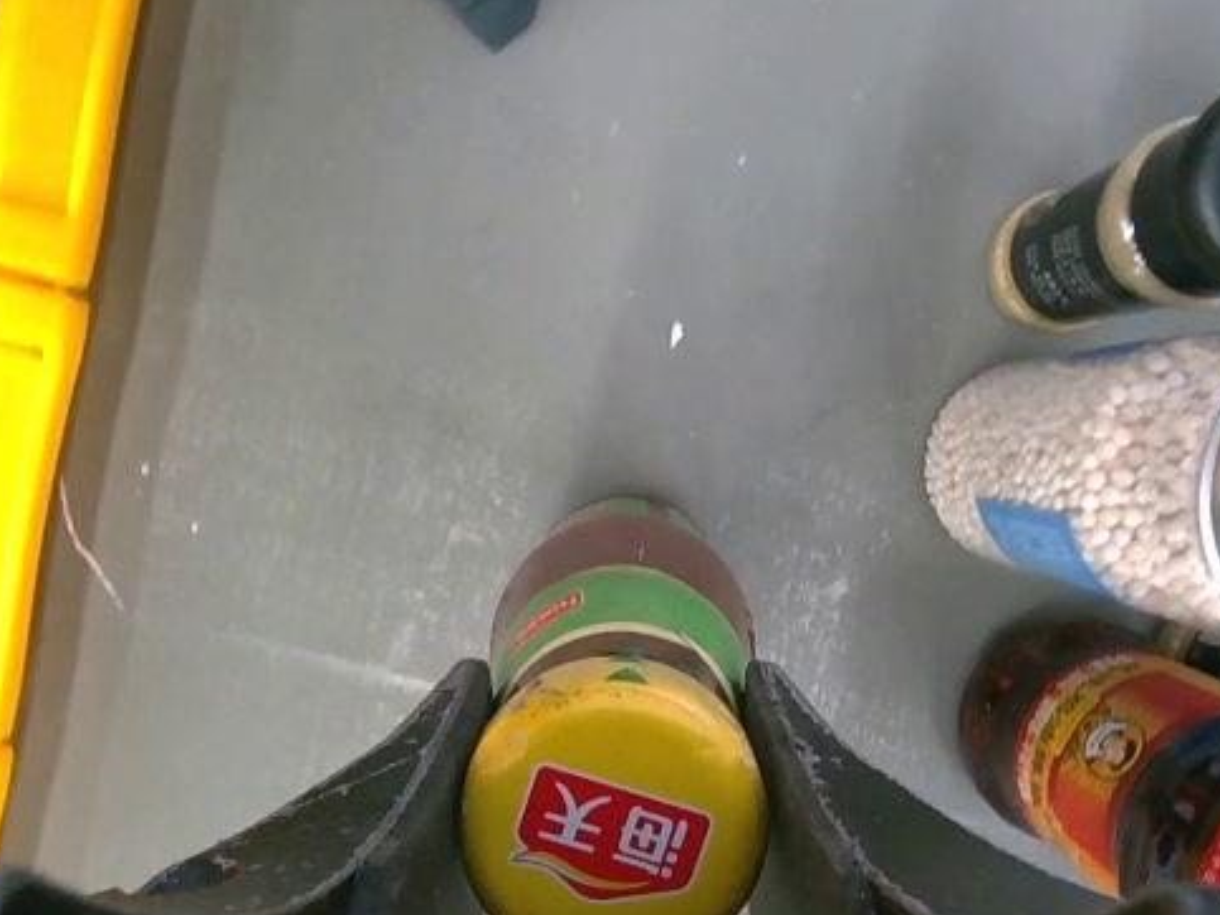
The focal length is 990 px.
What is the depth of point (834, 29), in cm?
27.6
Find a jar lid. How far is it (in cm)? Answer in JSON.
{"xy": [612, 782], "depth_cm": 9.8}
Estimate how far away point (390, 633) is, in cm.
29.0
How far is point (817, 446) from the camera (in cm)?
29.0
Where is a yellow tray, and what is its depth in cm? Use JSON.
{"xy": [29, 211], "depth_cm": 23.3}
